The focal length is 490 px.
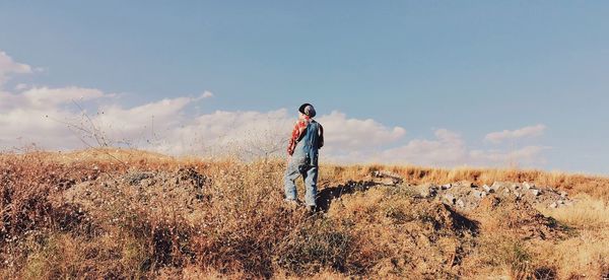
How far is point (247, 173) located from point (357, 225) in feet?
7.42

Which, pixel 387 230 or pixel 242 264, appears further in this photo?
pixel 387 230

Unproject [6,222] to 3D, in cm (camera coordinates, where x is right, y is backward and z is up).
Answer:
(-471, -777, -131)

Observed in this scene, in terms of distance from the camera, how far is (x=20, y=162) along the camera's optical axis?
968 cm

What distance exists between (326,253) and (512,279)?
2936mm

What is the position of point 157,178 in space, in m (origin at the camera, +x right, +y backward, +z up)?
(-3.20, -10.73, -0.83)

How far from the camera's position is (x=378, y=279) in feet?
25.1

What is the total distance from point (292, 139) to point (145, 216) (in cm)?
350

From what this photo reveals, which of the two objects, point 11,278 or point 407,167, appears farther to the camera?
point 407,167

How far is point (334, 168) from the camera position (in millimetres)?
15117

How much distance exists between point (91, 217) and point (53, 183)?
248cm

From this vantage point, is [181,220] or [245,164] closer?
[181,220]

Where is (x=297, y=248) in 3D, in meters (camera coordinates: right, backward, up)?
(-0.10, -7.73, -1.70)

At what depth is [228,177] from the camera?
28.0 feet

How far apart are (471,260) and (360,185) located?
3129 millimetres

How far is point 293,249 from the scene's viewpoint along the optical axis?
7746mm

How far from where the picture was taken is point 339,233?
8344 mm

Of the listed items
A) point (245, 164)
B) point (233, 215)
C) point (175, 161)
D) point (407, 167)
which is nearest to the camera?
point (233, 215)

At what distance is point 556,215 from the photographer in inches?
507

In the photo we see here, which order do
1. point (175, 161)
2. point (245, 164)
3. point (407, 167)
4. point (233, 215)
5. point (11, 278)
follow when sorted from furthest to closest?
point (407, 167) > point (175, 161) > point (245, 164) > point (233, 215) > point (11, 278)

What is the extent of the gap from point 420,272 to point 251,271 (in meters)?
2.84

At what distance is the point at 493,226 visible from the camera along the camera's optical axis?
10.1 m

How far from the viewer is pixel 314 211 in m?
9.46
